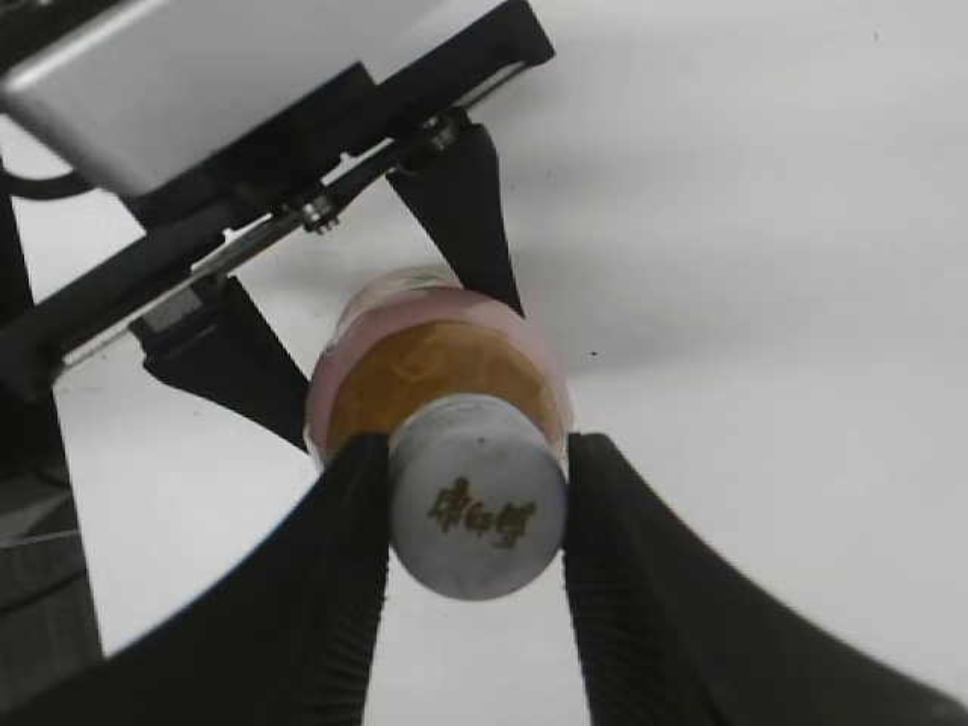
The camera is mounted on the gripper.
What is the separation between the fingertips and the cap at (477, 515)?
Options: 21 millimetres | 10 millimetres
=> 10 millimetres
